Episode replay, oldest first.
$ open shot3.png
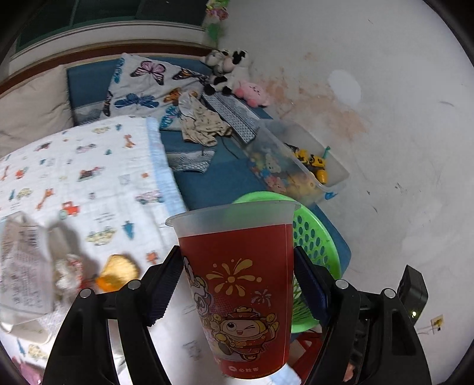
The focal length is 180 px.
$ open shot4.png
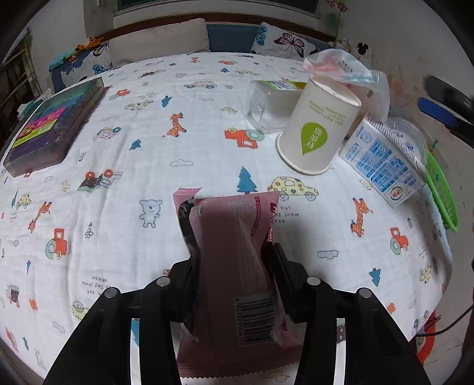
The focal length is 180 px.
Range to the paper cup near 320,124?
0.132 metres
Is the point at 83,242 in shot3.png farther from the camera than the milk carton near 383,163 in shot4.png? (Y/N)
Y
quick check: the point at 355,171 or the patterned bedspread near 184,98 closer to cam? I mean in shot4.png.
the point at 355,171
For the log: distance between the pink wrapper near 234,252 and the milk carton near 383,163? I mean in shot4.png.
0.190 metres
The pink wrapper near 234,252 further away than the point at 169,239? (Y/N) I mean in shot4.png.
N
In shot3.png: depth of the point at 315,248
0.385 metres
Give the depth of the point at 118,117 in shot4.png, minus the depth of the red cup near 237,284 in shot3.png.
0.125 metres
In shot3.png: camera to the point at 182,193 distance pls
0.676 metres
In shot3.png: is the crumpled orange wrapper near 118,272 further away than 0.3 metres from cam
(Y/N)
N
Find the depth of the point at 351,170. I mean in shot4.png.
0.191 metres
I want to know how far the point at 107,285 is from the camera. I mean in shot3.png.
0.152 metres
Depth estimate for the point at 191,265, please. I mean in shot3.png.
0.095 metres
